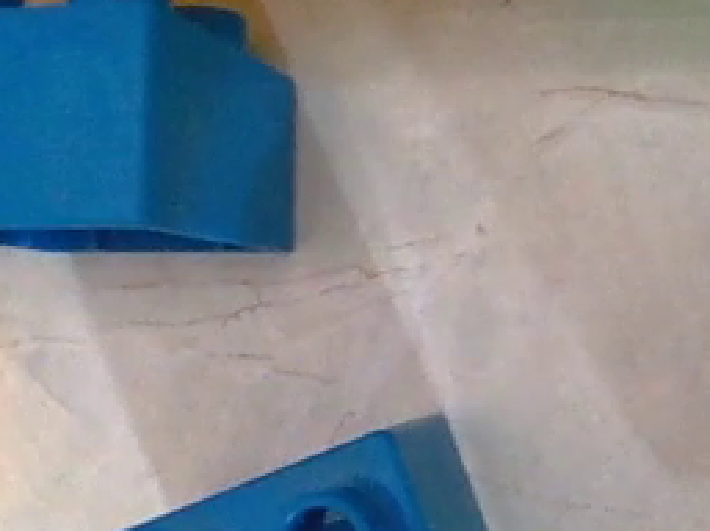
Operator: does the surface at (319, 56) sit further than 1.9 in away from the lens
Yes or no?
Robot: Yes.
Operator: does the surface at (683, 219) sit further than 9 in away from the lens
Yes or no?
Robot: No.
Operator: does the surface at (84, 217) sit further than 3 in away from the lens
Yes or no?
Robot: Yes.
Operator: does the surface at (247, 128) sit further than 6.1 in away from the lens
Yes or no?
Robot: No.
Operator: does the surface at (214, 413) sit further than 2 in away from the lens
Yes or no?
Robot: Yes.
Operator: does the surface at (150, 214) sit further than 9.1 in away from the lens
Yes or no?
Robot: No.
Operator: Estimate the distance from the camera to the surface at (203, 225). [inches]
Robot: Close to 4.0 in.
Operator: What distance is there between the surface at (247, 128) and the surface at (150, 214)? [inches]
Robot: Around 0.8 in, point to point.
